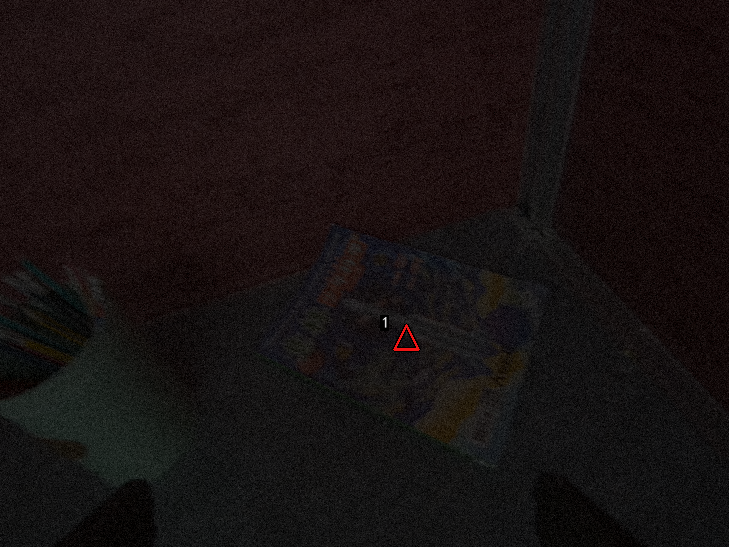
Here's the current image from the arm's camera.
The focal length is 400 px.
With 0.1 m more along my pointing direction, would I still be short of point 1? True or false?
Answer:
true
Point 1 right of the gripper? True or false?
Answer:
true
